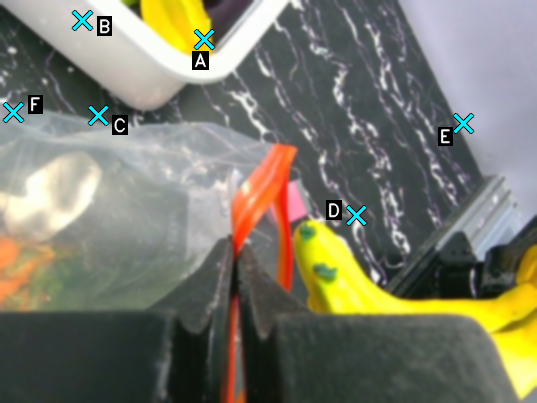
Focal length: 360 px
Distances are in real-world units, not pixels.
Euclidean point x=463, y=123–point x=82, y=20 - 66.5 cm
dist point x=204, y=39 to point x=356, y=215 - 30.8 cm
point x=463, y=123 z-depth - 69.5 cm
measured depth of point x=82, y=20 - 24.5 cm
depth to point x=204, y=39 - 31.0 cm
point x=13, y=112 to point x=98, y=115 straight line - 7.0 cm
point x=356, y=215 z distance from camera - 50.7 cm
